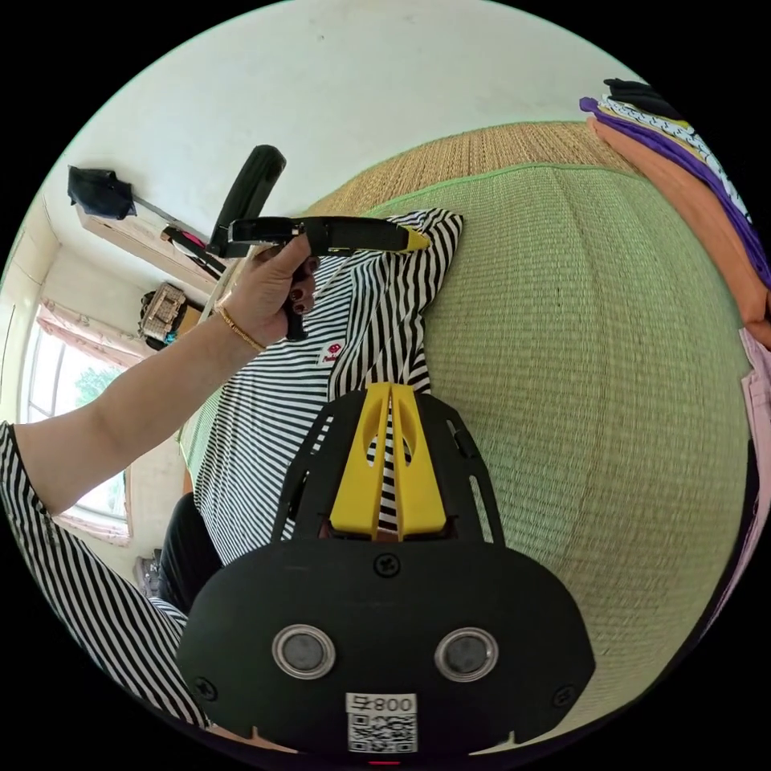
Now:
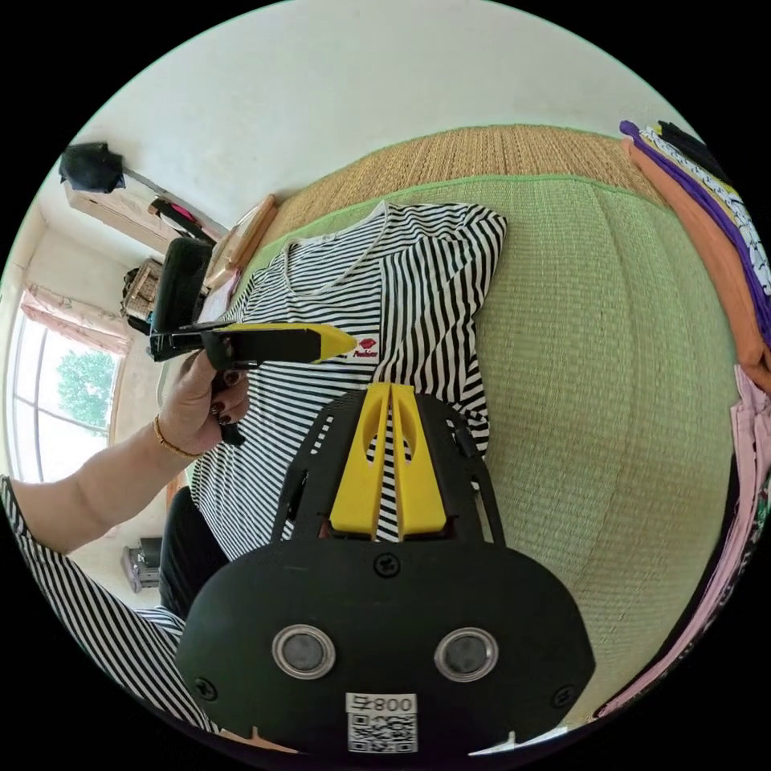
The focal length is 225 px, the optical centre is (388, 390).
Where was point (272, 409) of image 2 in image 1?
[261, 416]
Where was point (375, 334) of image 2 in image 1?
[341, 339]
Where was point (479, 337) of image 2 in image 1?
[428, 333]
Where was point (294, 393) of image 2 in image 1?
[277, 399]
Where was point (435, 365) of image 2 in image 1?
[385, 362]
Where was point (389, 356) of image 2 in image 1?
[346, 358]
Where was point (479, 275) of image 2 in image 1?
[432, 272]
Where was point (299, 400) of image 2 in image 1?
[282, 405]
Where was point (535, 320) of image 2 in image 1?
[484, 308]
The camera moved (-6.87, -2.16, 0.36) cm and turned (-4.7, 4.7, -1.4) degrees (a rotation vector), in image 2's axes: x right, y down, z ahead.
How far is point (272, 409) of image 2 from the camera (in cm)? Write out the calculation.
Match in image 1: (261, 416)
Lens distortion: too large to triangulate
Depth by eye ≈ 35.6 cm
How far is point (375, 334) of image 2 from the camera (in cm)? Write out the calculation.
Match in image 1: (341, 339)
Lens distortion: small
With the camera's turn undone = (341, 339) rotated by (4.7, -4.7, 1.4) degrees = (322, 316)
Disparity in x = 322 - 375 = -53 px
Pixels from centre = 322 - 388 = -66 px
Depth = (focal length × move right - pixels from centre × move ahead) / disparity = (225 × (-6.87) - (-66) × 0.36) / (-53) = (-1545.75 - (-23.76)) / (-53) = -1521.99 / (-53) = 28.7 cm
